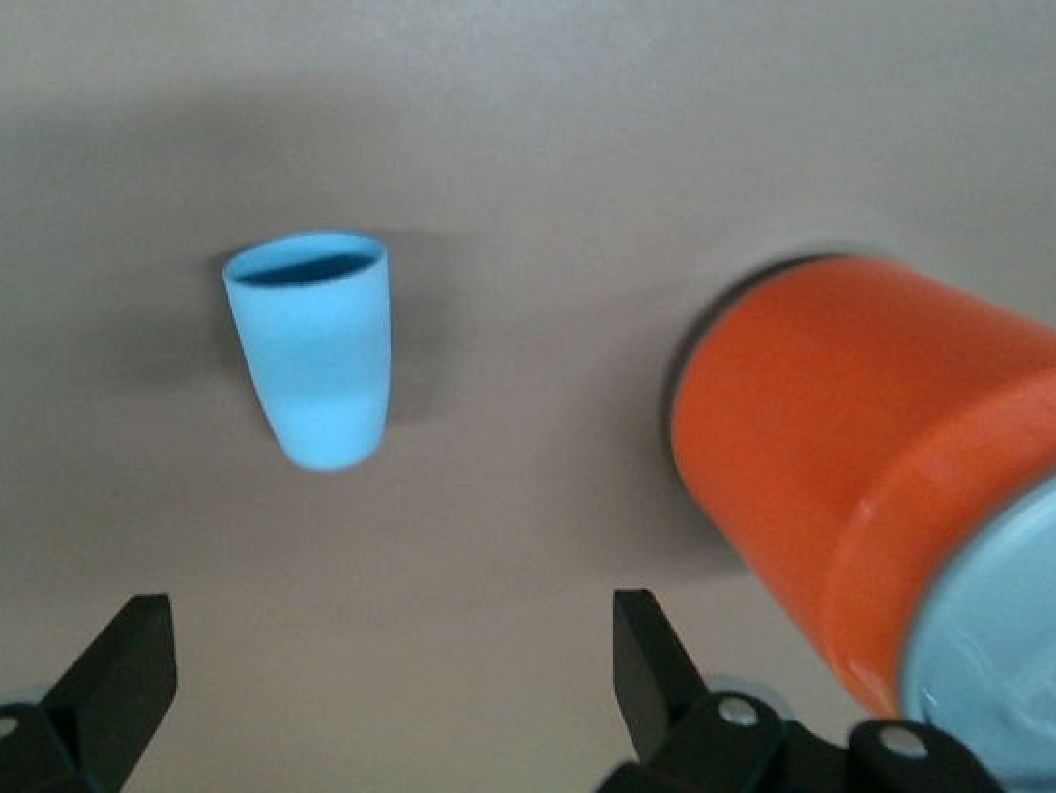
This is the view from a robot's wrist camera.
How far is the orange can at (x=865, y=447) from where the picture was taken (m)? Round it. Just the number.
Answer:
0.29
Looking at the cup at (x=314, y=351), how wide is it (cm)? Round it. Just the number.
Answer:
7
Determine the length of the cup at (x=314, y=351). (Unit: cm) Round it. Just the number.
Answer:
12
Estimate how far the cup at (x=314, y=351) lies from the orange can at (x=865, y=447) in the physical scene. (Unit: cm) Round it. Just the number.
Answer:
23
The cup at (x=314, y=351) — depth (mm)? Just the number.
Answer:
338
